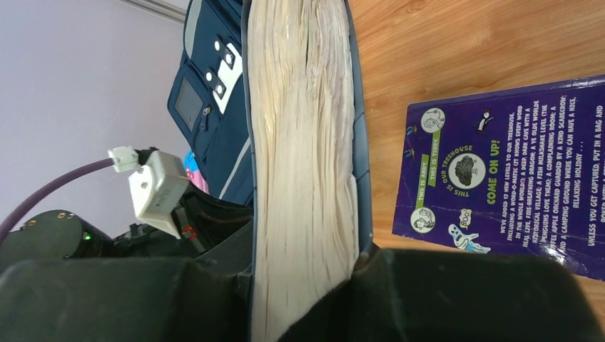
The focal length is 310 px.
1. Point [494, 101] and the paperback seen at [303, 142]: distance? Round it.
22 centimeters
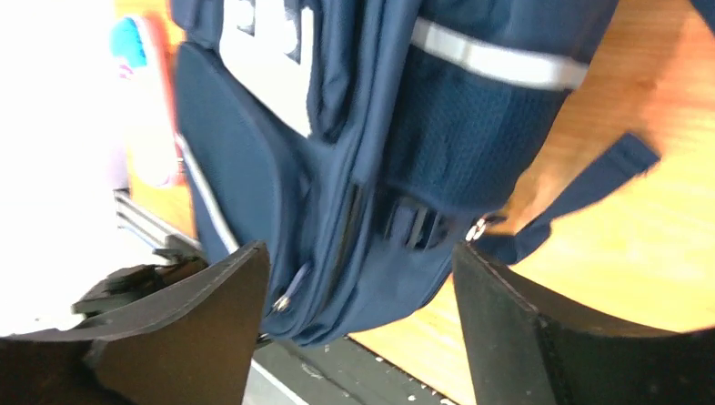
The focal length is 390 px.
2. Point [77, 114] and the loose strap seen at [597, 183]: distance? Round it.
74 centimeters
